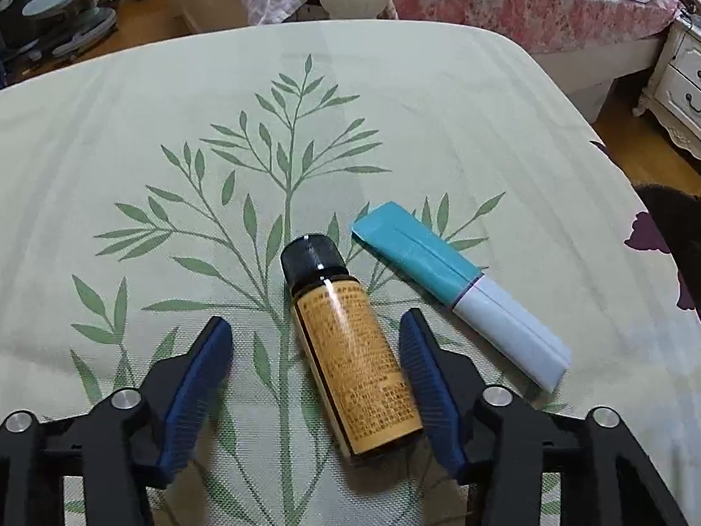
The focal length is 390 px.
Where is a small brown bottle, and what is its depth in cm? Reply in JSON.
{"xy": [363, 391], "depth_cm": 9.3}
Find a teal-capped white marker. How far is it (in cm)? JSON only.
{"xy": [391, 230], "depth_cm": 14.3}
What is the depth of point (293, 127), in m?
0.189
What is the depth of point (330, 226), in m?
0.151
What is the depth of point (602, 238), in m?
0.146
